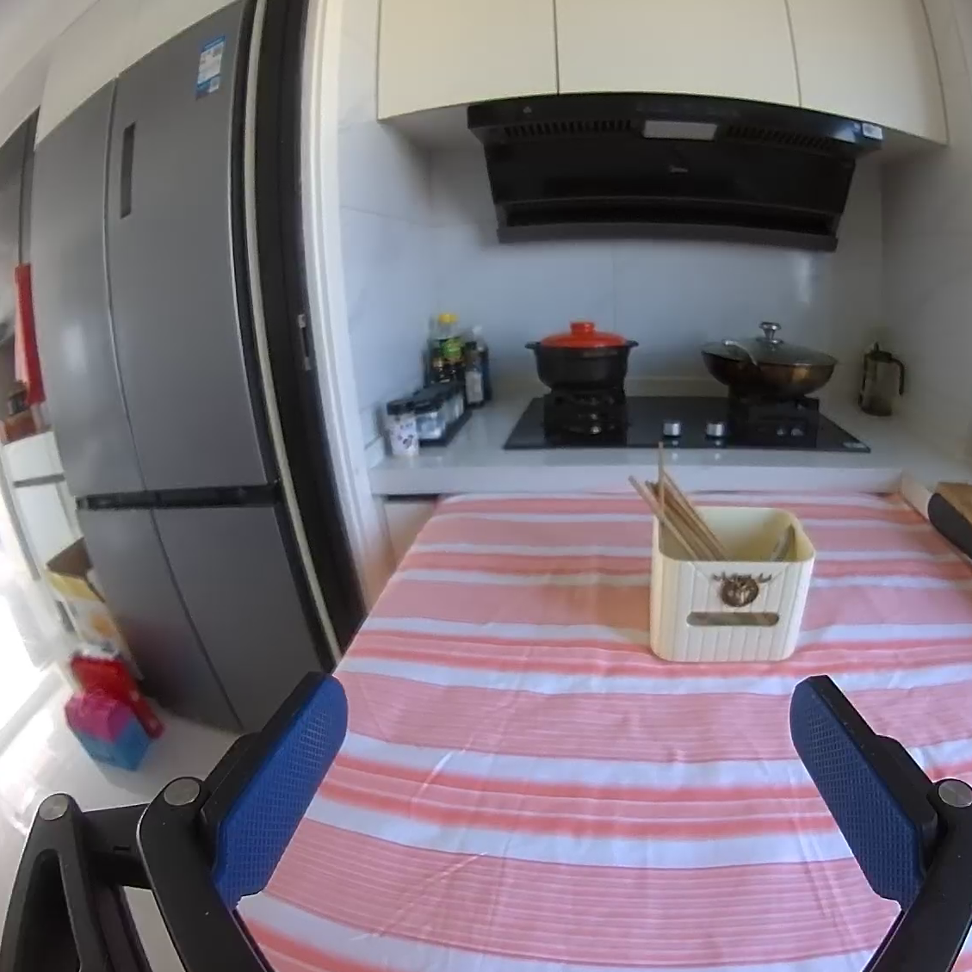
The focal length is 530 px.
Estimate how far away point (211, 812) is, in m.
0.061
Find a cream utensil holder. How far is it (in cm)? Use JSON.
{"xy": [739, 608], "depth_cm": 50.2}
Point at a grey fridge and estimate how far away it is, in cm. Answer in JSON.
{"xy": [223, 603], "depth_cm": 107.3}
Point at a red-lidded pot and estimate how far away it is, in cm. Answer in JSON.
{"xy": [581, 359], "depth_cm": 107.8}
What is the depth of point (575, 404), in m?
1.141
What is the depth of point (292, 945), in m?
0.251
